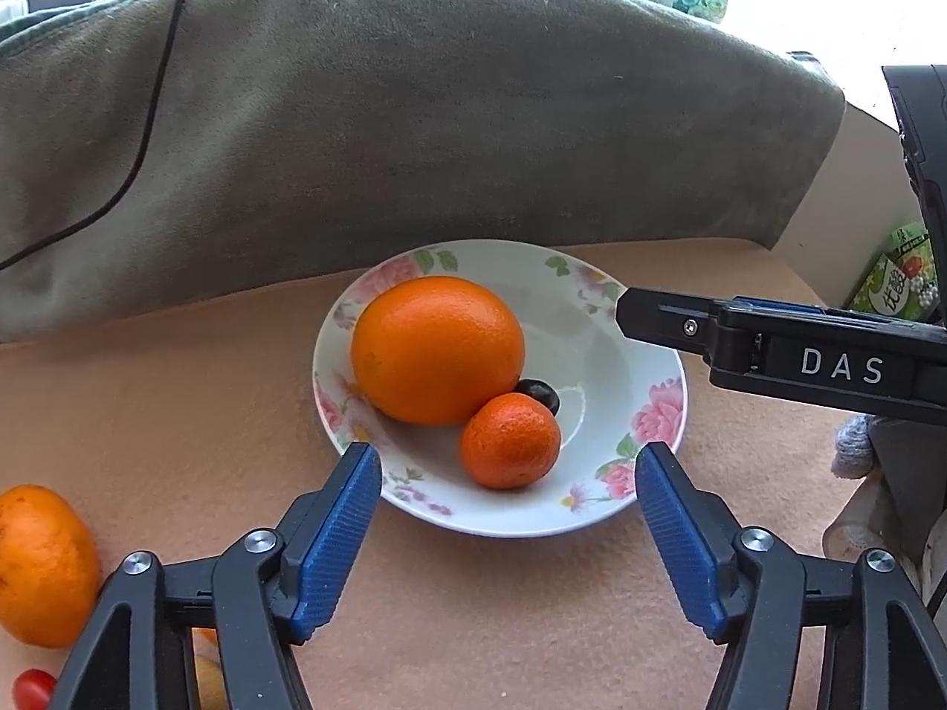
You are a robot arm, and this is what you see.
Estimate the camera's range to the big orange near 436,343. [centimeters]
The distance between the lens and the big orange near 436,343 is 17.4 centimeters.

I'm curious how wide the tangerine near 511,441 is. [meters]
The tangerine near 511,441 measures 0.041 meters across.

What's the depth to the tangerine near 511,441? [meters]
The camera is separated from the tangerine near 511,441 by 0.172 meters.

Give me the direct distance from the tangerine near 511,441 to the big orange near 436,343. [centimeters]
The tangerine near 511,441 and the big orange near 436,343 sit about 4.7 centimeters from each other.

